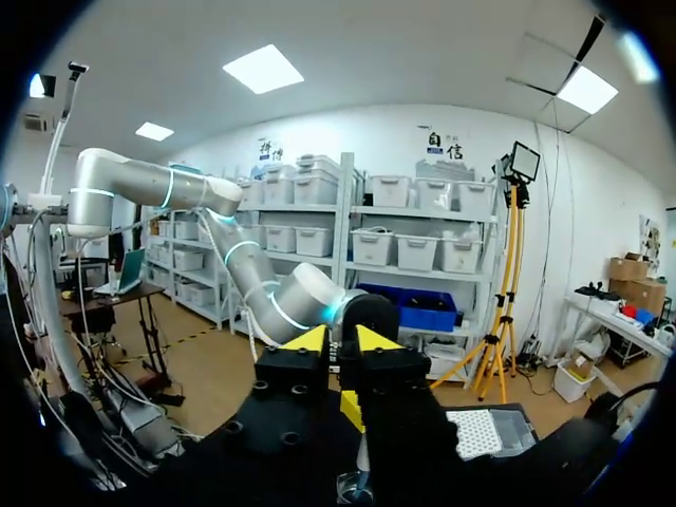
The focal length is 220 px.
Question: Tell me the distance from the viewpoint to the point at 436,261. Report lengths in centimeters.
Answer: 150.5 cm

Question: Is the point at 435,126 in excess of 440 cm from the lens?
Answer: no

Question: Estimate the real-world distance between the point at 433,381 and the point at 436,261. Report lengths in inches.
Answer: 39.6 in

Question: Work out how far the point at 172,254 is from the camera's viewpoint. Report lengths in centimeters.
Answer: 247.5 cm

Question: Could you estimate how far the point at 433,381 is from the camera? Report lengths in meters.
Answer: 1.468 m

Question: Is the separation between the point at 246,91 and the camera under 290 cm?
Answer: yes

